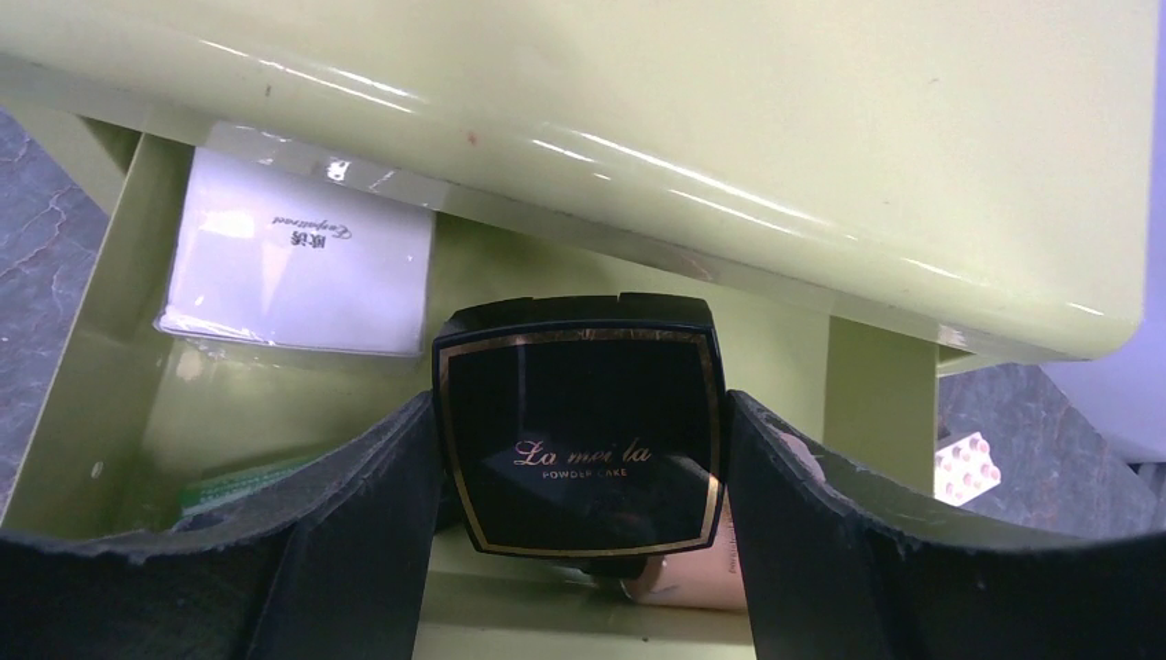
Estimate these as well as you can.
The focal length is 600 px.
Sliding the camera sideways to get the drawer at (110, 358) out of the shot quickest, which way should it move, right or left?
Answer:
right
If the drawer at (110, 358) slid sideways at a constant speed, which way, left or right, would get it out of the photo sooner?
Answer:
left
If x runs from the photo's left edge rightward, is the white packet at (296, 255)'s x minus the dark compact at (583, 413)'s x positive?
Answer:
no
